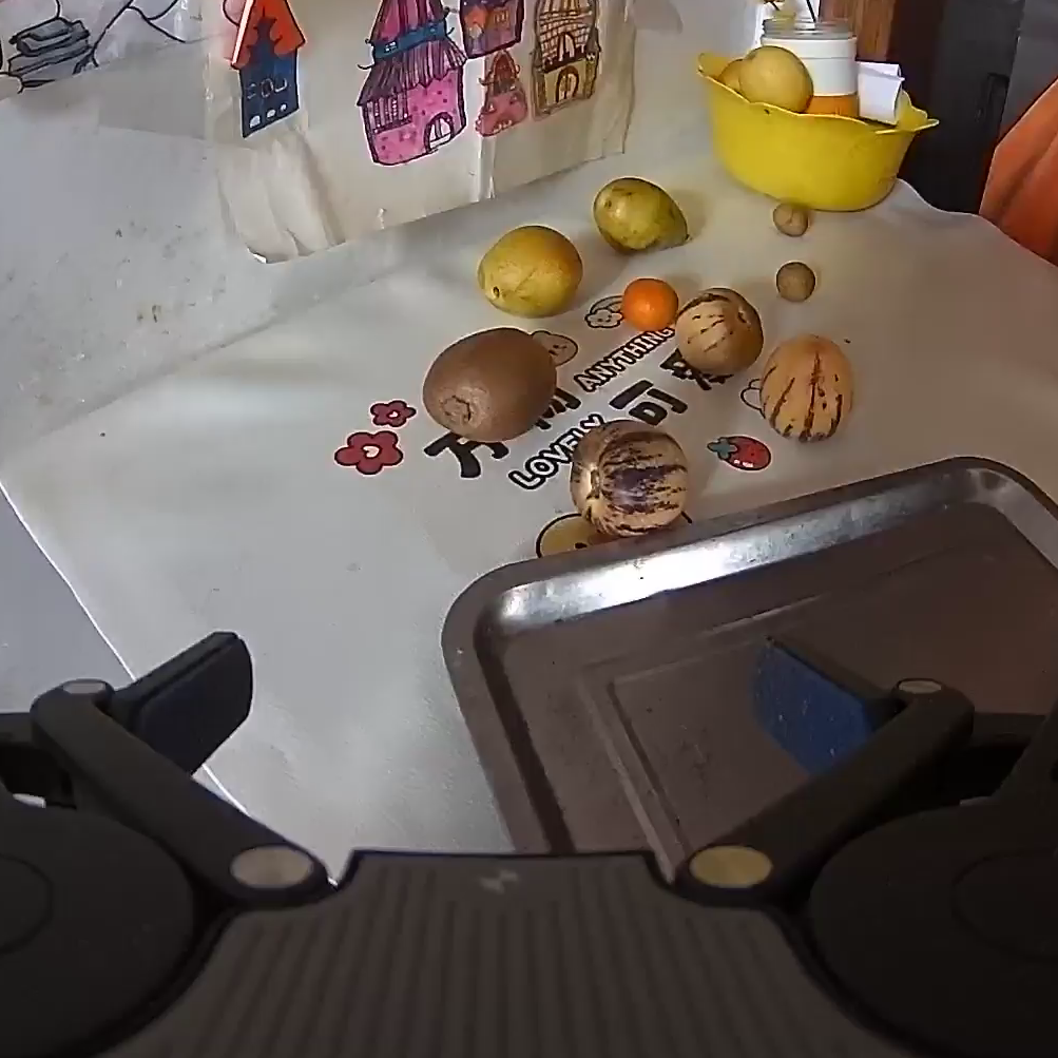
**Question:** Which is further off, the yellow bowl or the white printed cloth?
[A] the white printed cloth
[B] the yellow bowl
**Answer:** [B] the yellow bowl

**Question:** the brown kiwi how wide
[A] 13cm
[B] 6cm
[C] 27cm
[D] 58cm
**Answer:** [B] 6cm

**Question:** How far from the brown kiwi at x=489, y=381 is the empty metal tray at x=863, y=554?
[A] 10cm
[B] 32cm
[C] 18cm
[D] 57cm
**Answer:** [C] 18cm

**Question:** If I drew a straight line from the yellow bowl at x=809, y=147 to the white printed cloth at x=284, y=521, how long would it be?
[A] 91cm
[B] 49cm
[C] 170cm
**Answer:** [B] 49cm

